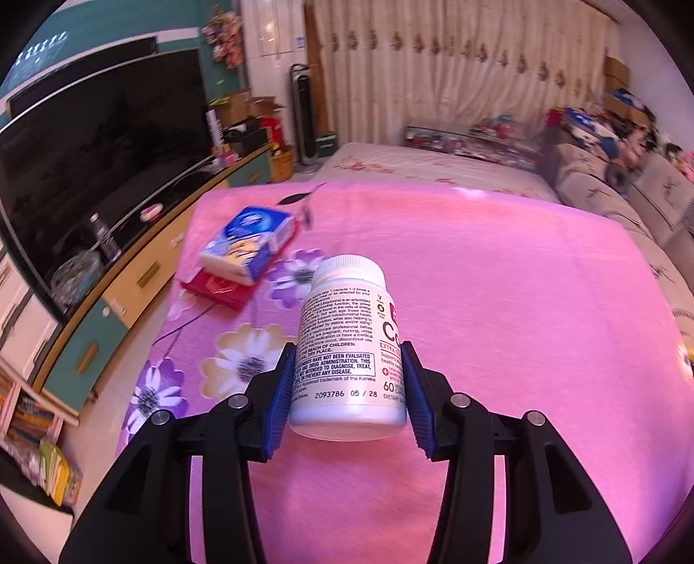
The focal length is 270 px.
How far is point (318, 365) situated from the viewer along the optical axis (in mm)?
93

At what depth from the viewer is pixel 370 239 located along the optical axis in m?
0.227

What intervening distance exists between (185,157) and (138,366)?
1255mm

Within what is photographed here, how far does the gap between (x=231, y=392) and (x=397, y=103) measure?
2.692 m

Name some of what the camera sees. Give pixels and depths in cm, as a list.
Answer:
- white supplement bottle (348, 346): 9.5 cm
- soft blue tissue pack (247, 244): 18.8 cm
- flat red booklet (217, 290): 18.2 cm
- fuzzy pink flowered cloth (499, 303): 17.3 cm

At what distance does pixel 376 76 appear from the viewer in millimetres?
1890

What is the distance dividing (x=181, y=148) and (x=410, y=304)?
1.754m

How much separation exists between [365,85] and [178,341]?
2.655 metres

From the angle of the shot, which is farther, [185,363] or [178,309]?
[178,309]

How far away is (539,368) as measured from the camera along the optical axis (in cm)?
13.5

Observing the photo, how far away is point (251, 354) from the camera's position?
0.514 feet

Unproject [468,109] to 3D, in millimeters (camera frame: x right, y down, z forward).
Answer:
(1166, -1670, 1926)

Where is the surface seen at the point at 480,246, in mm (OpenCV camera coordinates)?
(122, -36, 217)

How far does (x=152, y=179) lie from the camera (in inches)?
45.44

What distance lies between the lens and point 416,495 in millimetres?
97

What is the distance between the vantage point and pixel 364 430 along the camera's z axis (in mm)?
86

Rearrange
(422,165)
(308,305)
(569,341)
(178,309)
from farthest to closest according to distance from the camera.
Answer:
(422,165), (178,309), (569,341), (308,305)

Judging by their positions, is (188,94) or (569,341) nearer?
(569,341)
